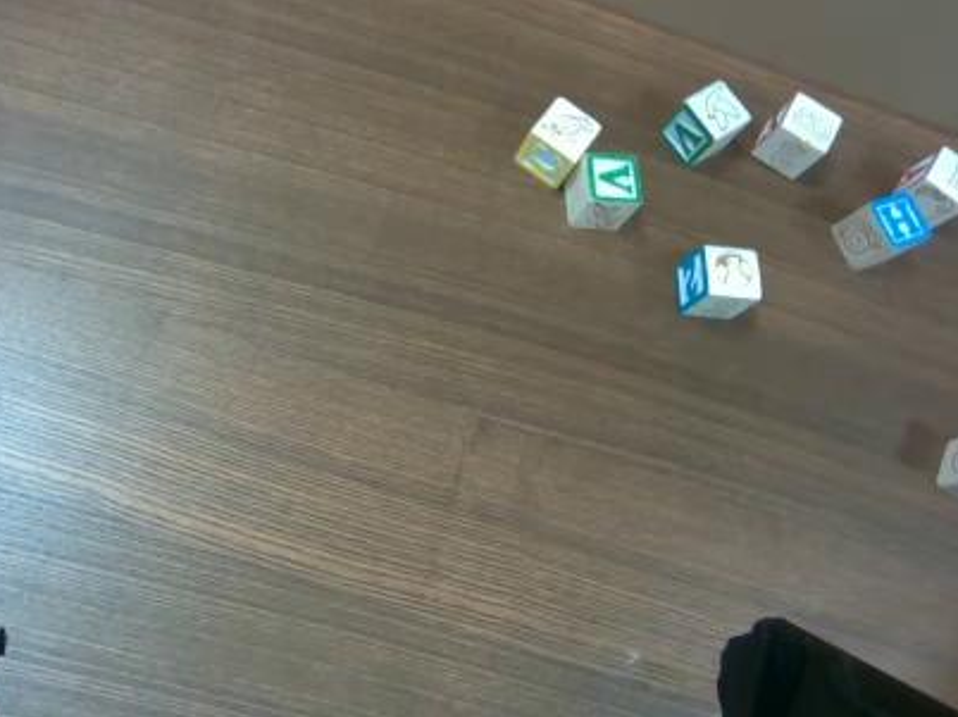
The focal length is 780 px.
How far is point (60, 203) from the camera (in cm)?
39.9
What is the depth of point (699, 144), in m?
0.45
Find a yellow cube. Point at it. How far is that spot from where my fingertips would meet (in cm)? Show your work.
Where the fingertips would meet: at (360, 665), depth ≈ 9.5 cm
Yellow cube: at (565, 129), depth ≈ 42.3 cm
Forward = object depth − fingertip depth = 42.3 − 9.5 = 32.8 cm
Right of the fingertips ≈ 10.9 cm
Down from the fingertips ≈ -17.7 cm
Straight-line distance = √(forward² + right² + down²) = √(32.8² + 10.9² + (-17.7)²) = 38.8 cm
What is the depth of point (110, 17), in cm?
43.7
